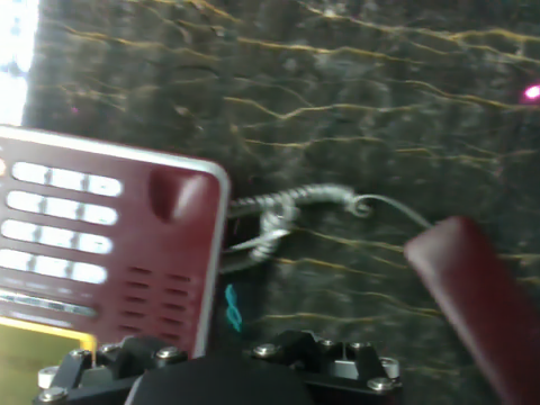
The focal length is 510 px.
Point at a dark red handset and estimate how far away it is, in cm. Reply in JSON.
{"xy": [489, 311], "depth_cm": 31.1}
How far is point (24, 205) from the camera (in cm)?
31.5
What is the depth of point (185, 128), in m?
0.352
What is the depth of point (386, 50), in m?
0.340
